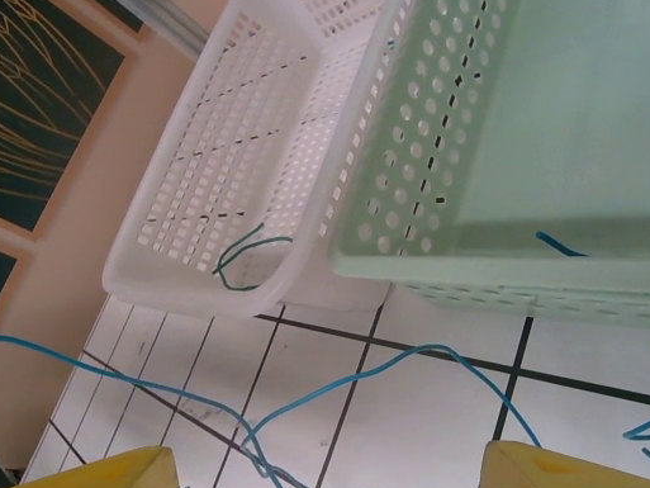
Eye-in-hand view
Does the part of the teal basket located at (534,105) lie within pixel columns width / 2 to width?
Yes
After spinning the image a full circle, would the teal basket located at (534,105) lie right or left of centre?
Right
